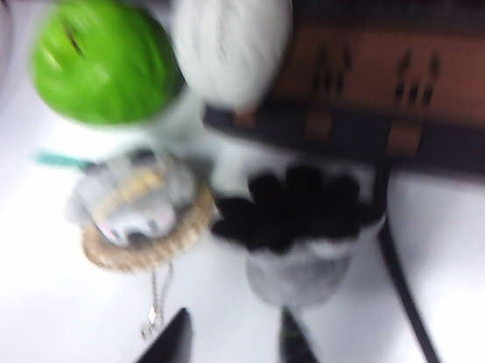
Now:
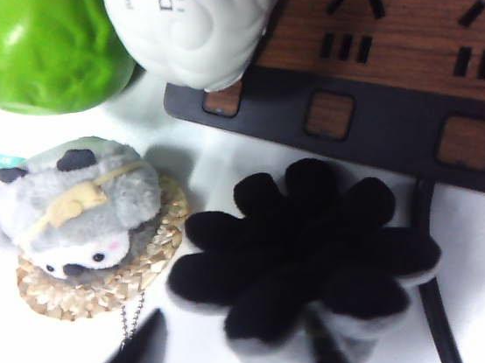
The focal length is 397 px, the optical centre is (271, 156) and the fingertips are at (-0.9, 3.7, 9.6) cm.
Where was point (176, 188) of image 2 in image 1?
[202, 184]
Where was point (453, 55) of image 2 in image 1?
[393, 89]
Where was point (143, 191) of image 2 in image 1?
[187, 179]
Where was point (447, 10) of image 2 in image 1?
[389, 63]
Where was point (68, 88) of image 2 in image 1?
[131, 107]
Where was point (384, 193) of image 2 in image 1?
[352, 186]
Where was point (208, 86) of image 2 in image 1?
[241, 105]
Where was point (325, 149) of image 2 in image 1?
[314, 148]
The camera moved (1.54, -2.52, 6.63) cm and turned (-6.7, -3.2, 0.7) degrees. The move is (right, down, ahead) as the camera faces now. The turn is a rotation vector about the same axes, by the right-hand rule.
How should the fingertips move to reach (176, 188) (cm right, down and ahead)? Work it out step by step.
In image 1: (202, 184)
Lens distortion: small
Corrected for the turn = (202, 184) rotated by (6.7, 3.2, -0.7) degrees = (225, 138)
Shift in y = 138 - 188 = -50 px
Pixels from centre = 138 - 156 = -18 px
Depth = (focal length × move down - pixels from centre × move ahead) / shift = (397 × (-2.52) - (-18) × 6.63) / (-50) = (-1000.44 - (-119.34)) / (-50) = -881.1 / (-50) = 17.6 cm
Right of the camera = (x - centre x) × depth / focal length = (176 - 271) × 17.6 / 397 = -4.2 cm
Down from the camera = (y - centre y) × depth / focal length = (188 - 156) × 17.6 / 397 = 1.4 cm
Offset = (right, down, depth) - fingertips = (-4.2, 1.4, 17.6) - (-0.9, 3.7, 9.6) = (-3.3, -2.3, 8.0) cm
Between the fingers? no
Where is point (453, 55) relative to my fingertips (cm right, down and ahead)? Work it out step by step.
In image 1: (393, 89)
Lens distortion: small
Corrected for the turn = (393, 89) rotated by (6.7, 3.2, -0.7) degrees = (420, 37)
Shift in x = 420 - 453 = -33 px
Pixels from centre = 420 - 271 = 149 px
Depth = (focal length × move right - pixels from centre × move ahead) / shift = (397 × 1.54 - 149 × 6.63) / (-33) = (611.38 - 987.87) / (-33) = -376.49 / (-33) = 11.4 cm
Right of the camera = (x - centre x) × depth / focal length = (453 - 271) × 11.4 / 397 = 5.2 cm
Down from the camera = (y - centre y) × depth / focal length = (55 - 156) × 11.4 / 397 = -2.9 cm
Offset = (right, down, depth) - fingertips = (5.2, -2.9, 11.4) - (-0.9, 3.7, 9.6) = (6.1, -6.6, 1.8) cm
Between the fingers? no
